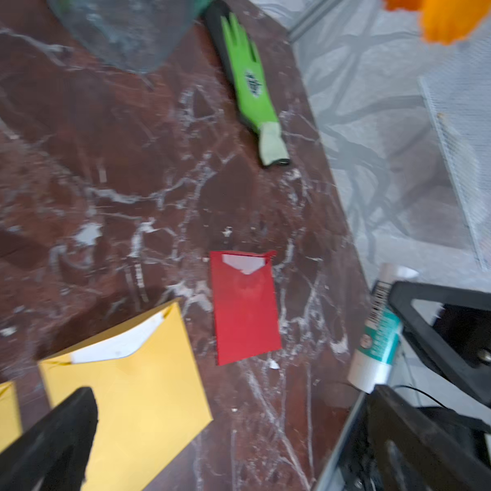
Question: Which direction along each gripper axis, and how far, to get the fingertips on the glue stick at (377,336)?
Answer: Right 4.1 inches; down 2.2 inches; forward 3.3 inches

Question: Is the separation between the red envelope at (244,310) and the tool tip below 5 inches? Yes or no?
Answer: No

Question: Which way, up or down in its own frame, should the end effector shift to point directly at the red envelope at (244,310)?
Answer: Down

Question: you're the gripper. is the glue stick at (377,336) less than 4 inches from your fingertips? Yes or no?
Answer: No

